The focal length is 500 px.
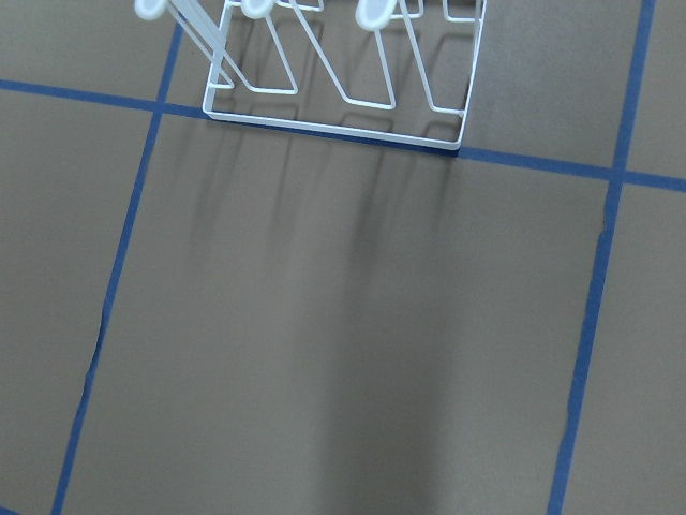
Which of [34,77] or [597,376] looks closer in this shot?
[597,376]

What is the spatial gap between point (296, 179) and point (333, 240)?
0.064 meters

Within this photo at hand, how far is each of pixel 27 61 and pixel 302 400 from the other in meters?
0.441

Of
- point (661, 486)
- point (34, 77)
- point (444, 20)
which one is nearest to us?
point (661, 486)

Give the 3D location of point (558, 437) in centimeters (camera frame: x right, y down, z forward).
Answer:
(15.9, 13.5, 36.8)

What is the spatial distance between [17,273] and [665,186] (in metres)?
0.571

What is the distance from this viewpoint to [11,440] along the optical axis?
0.459 m

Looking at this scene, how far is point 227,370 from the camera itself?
0.425 metres

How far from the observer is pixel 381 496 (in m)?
0.388

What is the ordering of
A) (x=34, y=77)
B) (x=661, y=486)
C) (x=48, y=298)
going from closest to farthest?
1. (x=661, y=486)
2. (x=48, y=298)
3. (x=34, y=77)

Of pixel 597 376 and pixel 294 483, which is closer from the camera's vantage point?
pixel 597 376

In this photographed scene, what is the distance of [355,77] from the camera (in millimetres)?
429

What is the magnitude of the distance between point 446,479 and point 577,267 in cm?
19.0

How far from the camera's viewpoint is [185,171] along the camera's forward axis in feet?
1.488

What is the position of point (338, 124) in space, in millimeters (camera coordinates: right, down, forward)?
(-5, -112, 426)

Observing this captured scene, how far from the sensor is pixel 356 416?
1.308ft

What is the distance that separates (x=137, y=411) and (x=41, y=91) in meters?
0.331

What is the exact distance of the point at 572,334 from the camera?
0.373 metres

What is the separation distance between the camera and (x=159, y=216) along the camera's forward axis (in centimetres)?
45.4

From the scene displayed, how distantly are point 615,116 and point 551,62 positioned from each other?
2.60 inches

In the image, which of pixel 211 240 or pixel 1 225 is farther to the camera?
pixel 1 225

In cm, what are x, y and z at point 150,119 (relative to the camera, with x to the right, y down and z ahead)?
(-18.3, -12.8, 46.7)

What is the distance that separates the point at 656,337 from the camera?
1.186 feet
